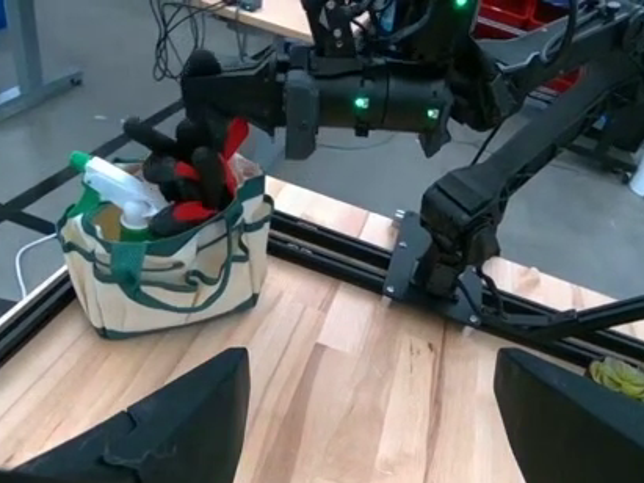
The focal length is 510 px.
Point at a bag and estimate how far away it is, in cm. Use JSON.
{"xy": [176, 281], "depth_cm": 44.4}
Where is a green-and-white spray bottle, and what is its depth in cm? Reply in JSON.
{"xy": [119, 188], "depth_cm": 42.1}
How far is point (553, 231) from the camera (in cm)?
279.3
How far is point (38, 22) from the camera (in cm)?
334.2
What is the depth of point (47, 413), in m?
0.426
